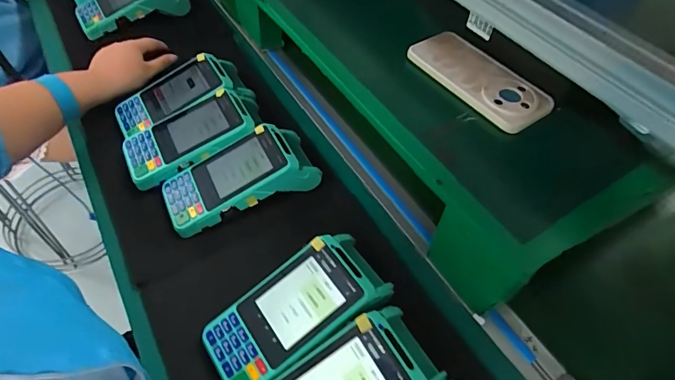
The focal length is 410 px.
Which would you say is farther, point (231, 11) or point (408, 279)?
point (231, 11)

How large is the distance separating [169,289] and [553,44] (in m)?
0.442

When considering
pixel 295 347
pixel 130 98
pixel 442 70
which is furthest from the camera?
pixel 130 98

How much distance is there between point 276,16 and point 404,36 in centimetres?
18.7

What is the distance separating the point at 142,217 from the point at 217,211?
0.094 metres

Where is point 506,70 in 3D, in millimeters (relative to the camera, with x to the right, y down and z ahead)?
(197, -141, 481)

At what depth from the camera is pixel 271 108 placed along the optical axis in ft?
1.973

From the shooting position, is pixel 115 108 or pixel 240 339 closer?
pixel 240 339

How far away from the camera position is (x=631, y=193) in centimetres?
41.0

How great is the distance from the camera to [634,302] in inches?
21.04

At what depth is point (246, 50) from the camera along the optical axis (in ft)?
2.270

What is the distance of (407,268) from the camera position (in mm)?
455

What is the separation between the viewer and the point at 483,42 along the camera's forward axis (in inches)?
19.96

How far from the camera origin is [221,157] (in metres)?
0.470

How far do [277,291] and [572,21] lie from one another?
0.354 m

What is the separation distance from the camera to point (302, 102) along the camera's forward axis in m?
0.619

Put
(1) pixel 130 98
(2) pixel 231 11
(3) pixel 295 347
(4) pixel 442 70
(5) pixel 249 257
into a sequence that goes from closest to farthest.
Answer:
(3) pixel 295 347, (5) pixel 249 257, (4) pixel 442 70, (1) pixel 130 98, (2) pixel 231 11

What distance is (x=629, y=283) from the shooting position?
1.777 ft

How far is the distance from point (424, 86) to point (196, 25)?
43.3cm

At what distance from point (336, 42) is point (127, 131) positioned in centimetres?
37.3

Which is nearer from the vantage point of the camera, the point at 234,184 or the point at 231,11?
the point at 234,184

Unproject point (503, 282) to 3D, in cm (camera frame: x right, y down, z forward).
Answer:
(15.0, 8.4, 37.4)

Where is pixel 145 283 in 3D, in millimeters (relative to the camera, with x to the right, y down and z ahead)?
(-194, 94, 409)
